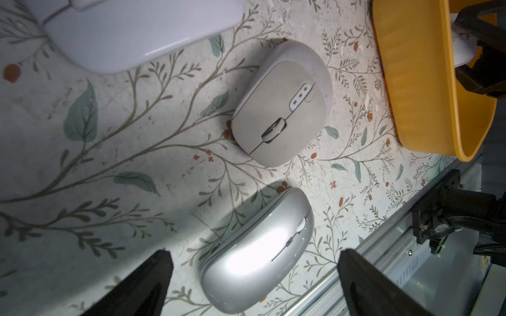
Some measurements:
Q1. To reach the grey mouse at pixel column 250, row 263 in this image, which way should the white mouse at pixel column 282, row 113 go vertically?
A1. Down

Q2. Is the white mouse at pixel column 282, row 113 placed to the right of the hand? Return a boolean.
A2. True

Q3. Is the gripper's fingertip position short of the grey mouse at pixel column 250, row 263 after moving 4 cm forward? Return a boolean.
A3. False

